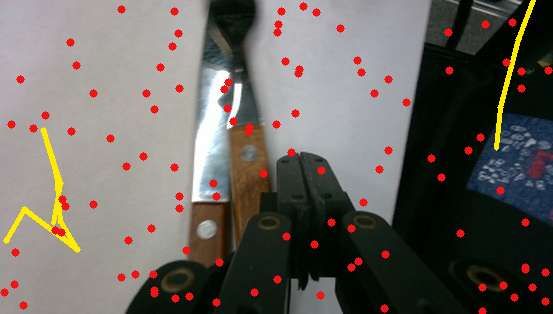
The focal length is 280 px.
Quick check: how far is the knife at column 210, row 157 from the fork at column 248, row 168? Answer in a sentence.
The 3D distance between the knife at column 210, row 157 and the fork at column 248, row 168 comes to 18 millimeters.
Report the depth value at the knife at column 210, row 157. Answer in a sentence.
From the viewpoint of this photo, the knife at column 210, row 157 is 111 millimeters away.
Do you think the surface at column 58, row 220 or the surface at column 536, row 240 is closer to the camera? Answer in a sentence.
Comparing the surface at column 58, row 220 and the surface at column 536, row 240, the smaller distance from the camera belongs to the surface at column 58, row 220.
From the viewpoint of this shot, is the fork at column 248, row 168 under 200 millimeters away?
yes
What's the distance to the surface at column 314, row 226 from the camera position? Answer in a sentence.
The range from the camera to the surface at column 314, row 226 is 73 millimeters.
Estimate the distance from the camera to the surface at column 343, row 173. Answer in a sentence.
The depth at the surface at column 343, row 173 is 116 millimeters.
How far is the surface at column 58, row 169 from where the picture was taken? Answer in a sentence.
The depth at the surface at column 58, row 169 is 104 millimeters.
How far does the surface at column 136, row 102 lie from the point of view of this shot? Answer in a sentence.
The surface at column 136, row 102 has a depth from the camera of 114 millimeters.
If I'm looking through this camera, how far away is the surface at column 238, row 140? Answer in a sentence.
The image puts the surface at column 238, row 140 at a depth of 111 millimeters.
